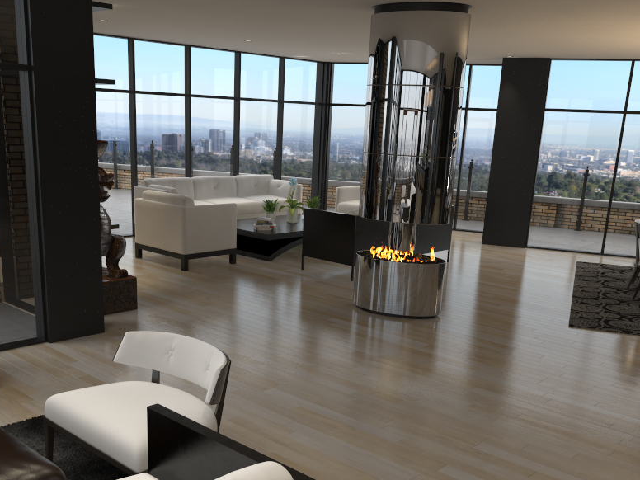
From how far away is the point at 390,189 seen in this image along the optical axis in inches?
265

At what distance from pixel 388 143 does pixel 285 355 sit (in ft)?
7.39

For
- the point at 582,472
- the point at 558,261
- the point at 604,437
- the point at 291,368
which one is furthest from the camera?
the point at 558,261

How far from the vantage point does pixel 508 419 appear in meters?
4.52

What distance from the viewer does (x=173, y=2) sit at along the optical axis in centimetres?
703

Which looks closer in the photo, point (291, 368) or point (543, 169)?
point (291, 368)

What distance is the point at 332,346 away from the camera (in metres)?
5.86

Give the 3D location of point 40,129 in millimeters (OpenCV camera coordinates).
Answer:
(-2016, -787, 5349)

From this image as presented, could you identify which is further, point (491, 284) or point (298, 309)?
point (491, 284)

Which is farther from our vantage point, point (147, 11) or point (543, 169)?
point (543, 169)

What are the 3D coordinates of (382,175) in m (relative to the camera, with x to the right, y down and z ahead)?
(0.56, -0.58, 6.76)

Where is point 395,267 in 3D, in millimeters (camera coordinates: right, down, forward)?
(698, 260, 6791)

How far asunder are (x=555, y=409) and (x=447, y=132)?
279 centimetres

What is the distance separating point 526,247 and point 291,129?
14.8 ft

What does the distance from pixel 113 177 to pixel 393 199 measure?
8.17ft

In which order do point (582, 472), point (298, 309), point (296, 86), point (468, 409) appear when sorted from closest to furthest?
point (582, 472) → point (468, 409) → point (298, 309) → point (296, 86)

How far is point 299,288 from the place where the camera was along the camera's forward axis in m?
7.91

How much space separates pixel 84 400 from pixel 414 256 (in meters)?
4.14

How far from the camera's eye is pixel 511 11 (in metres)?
6.75

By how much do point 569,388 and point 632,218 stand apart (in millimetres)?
6507

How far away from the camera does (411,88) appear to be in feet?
21.5

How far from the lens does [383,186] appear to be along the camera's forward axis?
6.77m

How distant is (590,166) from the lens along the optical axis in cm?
1099
